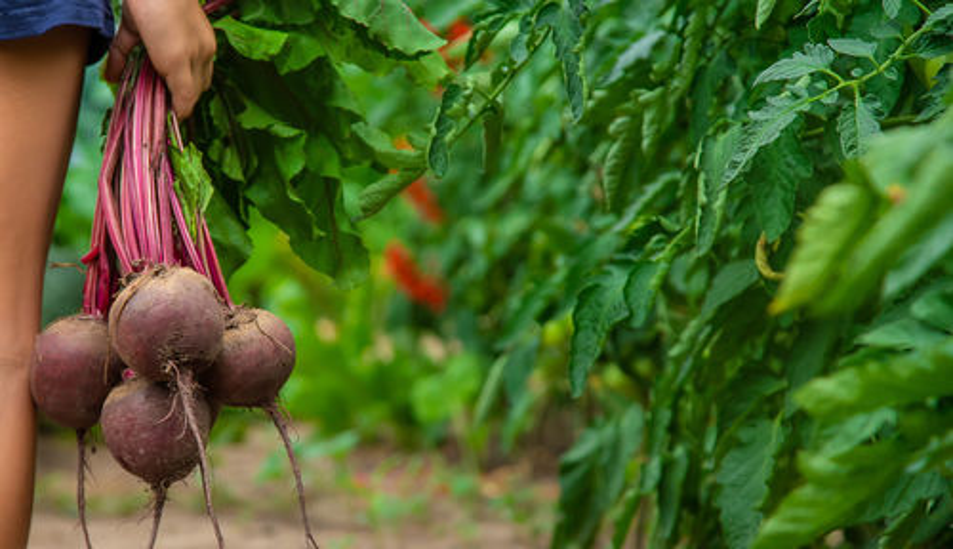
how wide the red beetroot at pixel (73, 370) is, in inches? ~3.0 inches.
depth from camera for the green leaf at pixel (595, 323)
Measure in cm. ~130.2 centimeters.
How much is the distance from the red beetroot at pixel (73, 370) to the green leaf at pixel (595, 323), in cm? ~38.6 centimeters.
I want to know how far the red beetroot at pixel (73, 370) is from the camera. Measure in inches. ~47.8 inches.
